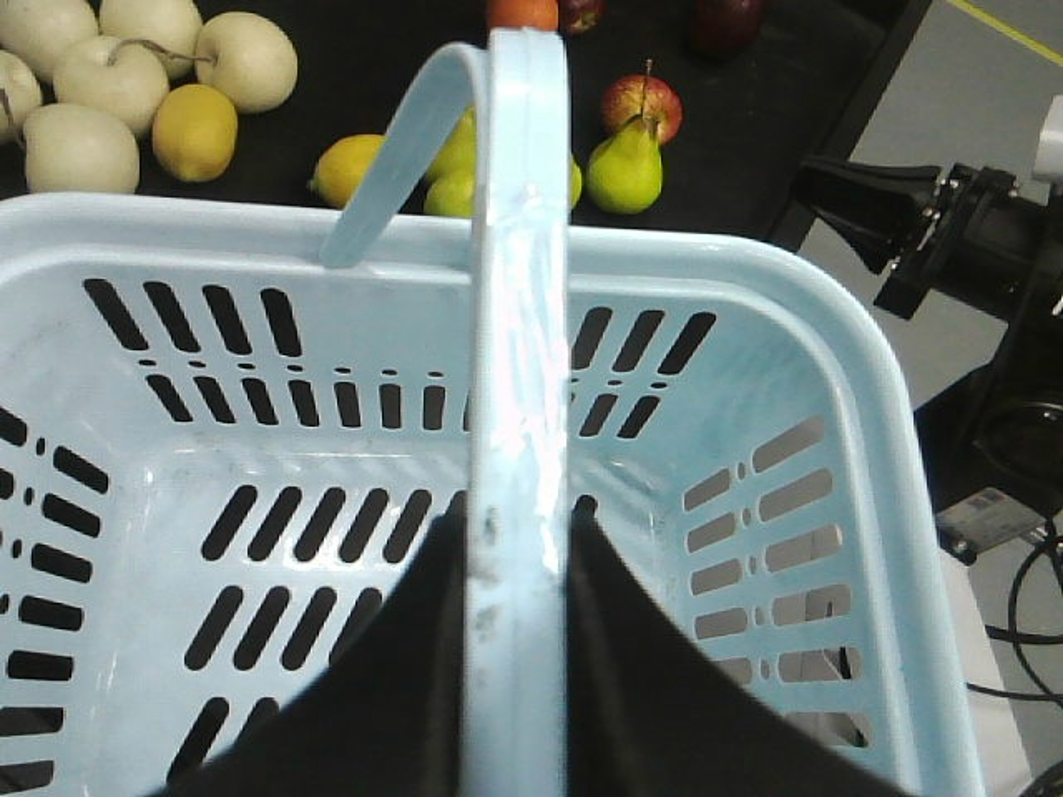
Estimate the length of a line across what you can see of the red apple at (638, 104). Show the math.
Physical size ≈ 7.6 cm
Edges: (603, 97), (682, 113)
Size in pixels = √((682 - 603)² + (113 - 97)²) = 81 px
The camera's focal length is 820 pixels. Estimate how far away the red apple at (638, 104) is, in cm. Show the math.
Depth = focal length × physical size / size in pixels = 820 × 7.6 / 81 = 76.9 cm
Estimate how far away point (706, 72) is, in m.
0.914
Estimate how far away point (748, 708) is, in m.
0.074
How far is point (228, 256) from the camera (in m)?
0.237
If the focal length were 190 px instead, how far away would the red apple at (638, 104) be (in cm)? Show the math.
Depth = focal length × physical size / size in pixels = 190 × 7.6 / 81 = 17.8 cm
